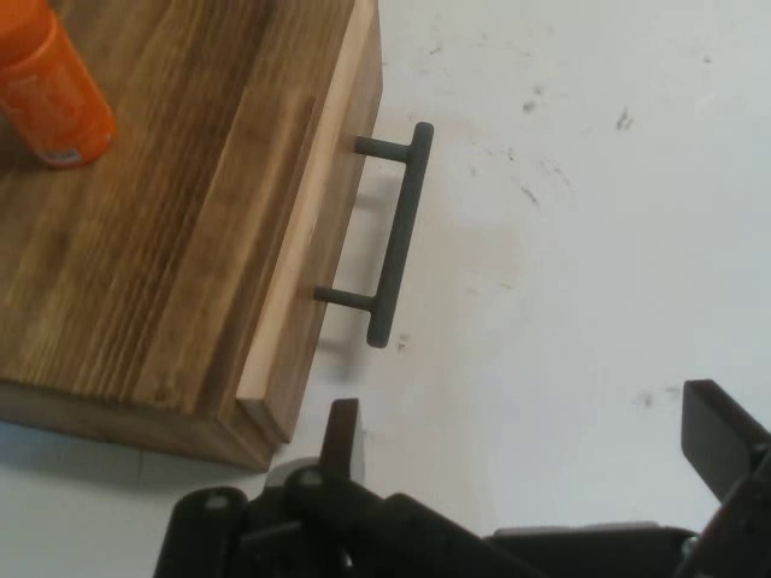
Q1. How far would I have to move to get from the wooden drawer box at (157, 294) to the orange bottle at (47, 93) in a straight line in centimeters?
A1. 12.6 cm.

